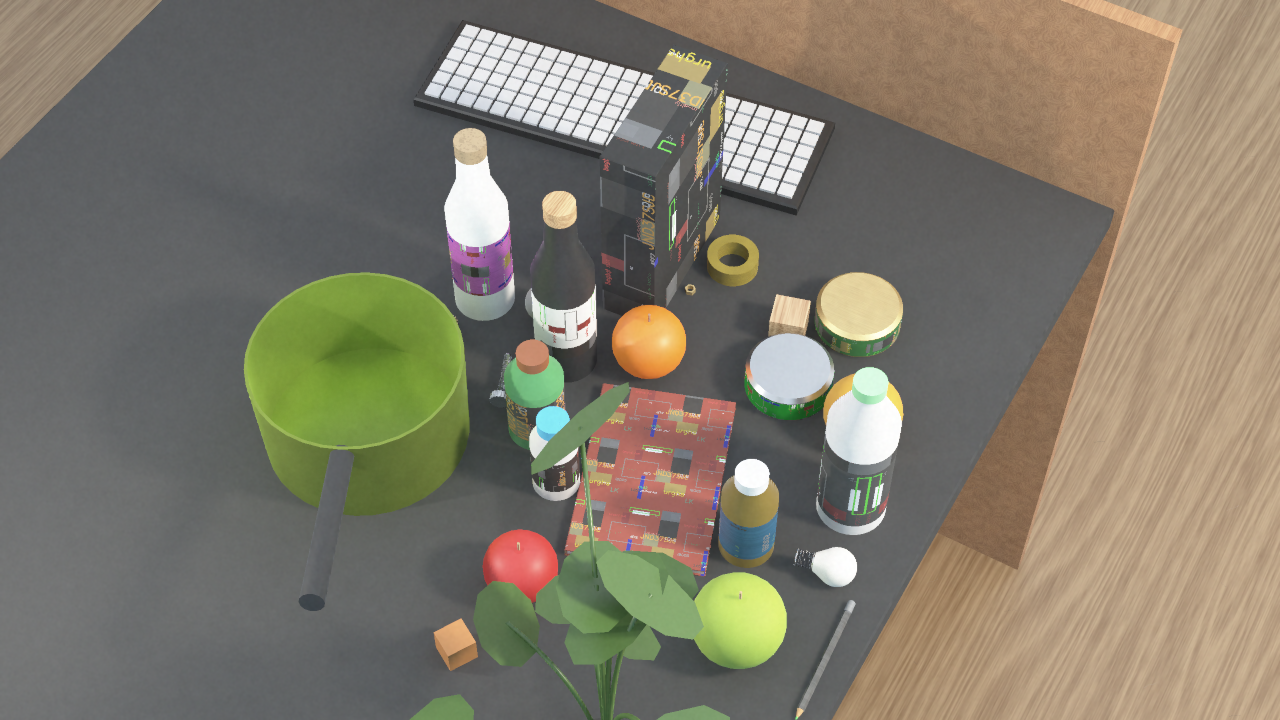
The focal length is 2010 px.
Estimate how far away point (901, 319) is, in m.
1.967
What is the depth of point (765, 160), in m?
2.104
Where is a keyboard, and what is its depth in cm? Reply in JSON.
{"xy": [599, 101], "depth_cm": 215.7}
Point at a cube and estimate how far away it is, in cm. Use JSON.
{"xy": [789, 315], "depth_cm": 196.1}
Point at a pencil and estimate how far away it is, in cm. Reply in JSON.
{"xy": [825, 658], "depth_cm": 177.0}
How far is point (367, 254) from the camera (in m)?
2.050
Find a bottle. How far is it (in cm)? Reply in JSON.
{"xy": [478, 233], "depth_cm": 189.2}
